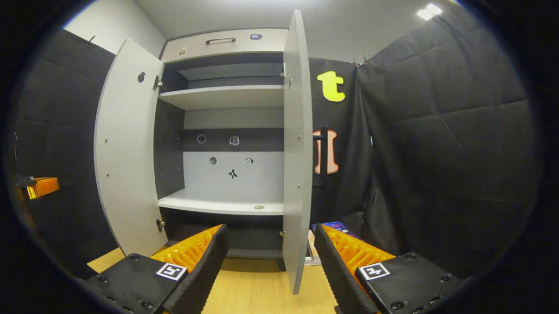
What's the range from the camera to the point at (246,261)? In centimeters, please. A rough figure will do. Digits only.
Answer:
60
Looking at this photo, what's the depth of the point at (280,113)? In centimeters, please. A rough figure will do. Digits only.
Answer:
80
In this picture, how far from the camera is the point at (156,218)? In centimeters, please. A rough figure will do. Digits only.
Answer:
48
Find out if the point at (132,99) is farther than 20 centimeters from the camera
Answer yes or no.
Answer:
Yes
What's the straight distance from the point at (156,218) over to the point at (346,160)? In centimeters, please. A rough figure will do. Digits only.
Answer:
112
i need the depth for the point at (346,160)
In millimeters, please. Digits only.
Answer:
1119
